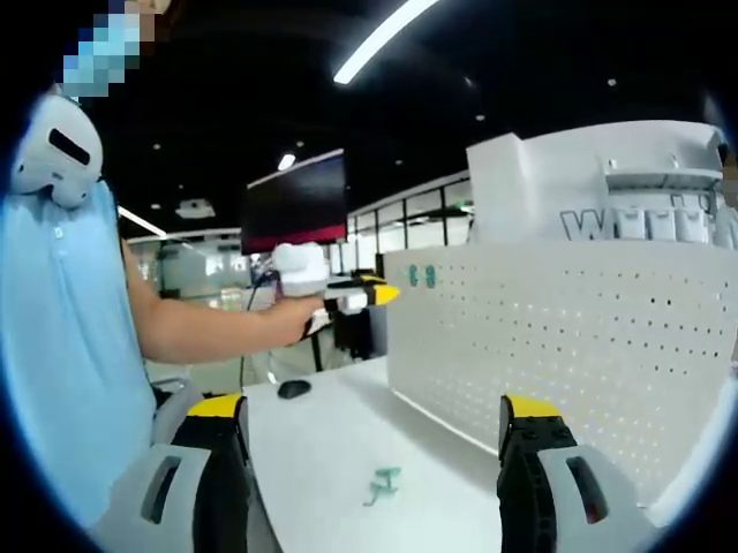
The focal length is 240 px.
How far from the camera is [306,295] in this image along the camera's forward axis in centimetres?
34.2

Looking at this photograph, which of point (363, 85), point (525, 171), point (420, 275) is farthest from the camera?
point (525, 171)

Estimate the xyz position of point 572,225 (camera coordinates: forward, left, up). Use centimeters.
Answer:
(189.0, -209.9, 63.2)

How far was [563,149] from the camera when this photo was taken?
5.784 feet

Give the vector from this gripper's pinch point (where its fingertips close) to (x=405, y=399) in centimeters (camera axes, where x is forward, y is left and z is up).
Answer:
(43.4, -6.8, -23.1)

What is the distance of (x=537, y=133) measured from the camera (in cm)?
193.2

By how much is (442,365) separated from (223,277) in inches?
214.30

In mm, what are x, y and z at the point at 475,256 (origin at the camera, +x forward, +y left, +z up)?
(367, -163, 46)

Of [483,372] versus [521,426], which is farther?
[483,372]

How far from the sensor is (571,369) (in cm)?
22.9

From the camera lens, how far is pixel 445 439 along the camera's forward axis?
0.396 meters

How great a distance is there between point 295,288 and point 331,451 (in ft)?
1.040

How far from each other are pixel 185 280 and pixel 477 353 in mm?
5763

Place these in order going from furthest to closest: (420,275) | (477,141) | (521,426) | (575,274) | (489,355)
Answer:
1. (477,141)
2. (420,275)
3. (489,355)
4. (575,274)
5. (521,426)

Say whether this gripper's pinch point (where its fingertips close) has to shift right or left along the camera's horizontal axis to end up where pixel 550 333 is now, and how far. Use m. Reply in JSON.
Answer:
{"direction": "right", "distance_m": 0.226}

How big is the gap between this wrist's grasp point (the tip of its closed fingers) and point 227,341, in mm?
259

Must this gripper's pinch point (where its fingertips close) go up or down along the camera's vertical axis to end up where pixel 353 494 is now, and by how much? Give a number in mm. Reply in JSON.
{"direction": "down", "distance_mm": 270}

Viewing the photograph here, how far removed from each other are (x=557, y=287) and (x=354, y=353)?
8.892ft

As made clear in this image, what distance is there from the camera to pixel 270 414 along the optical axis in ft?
1.621

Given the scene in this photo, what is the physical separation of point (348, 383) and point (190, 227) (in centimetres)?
555.8

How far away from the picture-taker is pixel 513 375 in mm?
312

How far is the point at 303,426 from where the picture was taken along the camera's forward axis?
1.496 feet

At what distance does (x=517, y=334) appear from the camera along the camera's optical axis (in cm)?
30.9

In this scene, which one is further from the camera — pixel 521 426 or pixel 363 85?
pixel 363 85

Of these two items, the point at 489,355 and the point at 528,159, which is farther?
the point at 528,159

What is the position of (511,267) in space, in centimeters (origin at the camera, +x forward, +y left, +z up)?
(31.1, -19.8, 2.5)

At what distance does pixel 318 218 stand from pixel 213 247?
16.485ft
